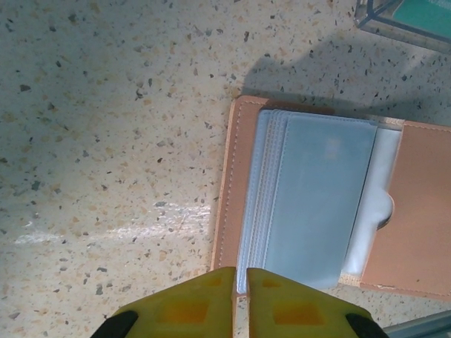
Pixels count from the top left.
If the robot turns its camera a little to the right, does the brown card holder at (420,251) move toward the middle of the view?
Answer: yes
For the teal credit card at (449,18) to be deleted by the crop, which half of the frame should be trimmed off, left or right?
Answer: right
